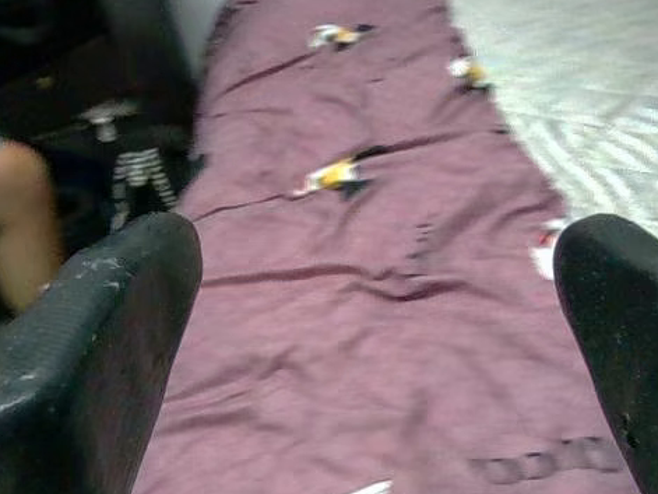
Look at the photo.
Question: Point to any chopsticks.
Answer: can't see any chopsticks

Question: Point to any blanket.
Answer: [366, 283]

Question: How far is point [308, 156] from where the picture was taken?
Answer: about 761 mm

